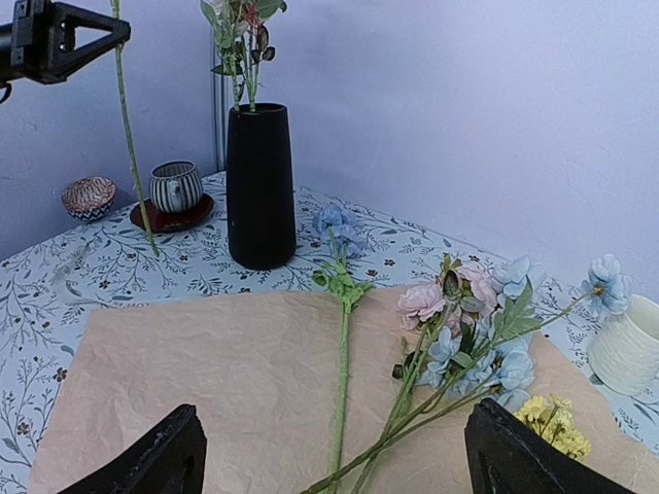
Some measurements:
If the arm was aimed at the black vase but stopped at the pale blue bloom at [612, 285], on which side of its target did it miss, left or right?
right
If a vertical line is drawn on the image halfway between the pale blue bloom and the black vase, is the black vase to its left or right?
left
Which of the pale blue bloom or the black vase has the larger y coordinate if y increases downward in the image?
the pale blue bloom
